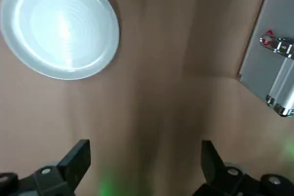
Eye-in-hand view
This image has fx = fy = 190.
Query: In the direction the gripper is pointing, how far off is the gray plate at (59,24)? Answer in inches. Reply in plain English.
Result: Ignoring sideways offset, the gray plate at (59,24) is ahead of the fingertips along the gripper's axis by 7.3 inches.
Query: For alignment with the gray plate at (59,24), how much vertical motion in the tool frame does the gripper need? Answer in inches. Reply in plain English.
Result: In the gripper's frame, the gray plate at (59,24) sits relative to its pointing line, up or down, at 5.0 inches up.
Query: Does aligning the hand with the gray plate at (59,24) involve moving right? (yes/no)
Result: no
